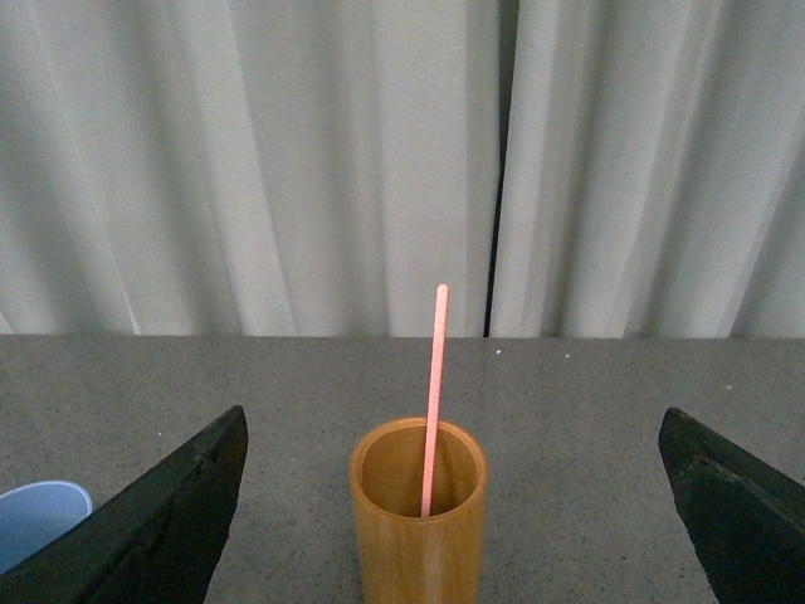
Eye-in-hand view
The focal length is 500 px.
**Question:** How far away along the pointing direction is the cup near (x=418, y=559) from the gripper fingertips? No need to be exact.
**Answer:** 9 cm more.

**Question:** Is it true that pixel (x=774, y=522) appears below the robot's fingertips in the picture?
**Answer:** Yes.

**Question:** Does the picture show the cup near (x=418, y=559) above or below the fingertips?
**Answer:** In the picture, the cup near (x=418, y=559) is below the fingertips.

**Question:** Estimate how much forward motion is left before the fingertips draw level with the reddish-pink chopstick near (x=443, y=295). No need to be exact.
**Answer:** Something like 19 cm.

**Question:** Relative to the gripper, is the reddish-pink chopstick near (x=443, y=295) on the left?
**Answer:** No.

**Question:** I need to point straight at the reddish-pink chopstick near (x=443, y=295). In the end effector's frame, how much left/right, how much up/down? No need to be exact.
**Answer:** Shift 2 cm right and 8 cm down.

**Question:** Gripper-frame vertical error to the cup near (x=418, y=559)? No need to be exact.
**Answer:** Move 18 cm down.

